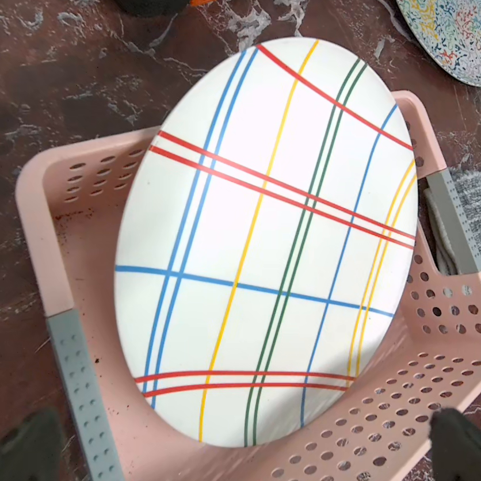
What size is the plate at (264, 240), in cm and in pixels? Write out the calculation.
Physical size ≈ 24.4 cm
Opposite edges: (225, 446), (306, 38)
Apparent size = √((306 - 225)² + (446 - 38)²) = 416 px
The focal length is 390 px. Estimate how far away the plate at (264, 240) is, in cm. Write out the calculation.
Distance from the camera = focal length × physical size / apparent size = 390 × 24.4 / 416 = 22.9 cm
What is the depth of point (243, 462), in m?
0.260
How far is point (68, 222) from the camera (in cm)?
24.4
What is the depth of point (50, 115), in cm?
25.6
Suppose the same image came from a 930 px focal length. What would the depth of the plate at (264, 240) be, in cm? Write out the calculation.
Distance from the camera = focal length × physical size / apparent size = 930 × 24.4 / 416 = 54.5 cm
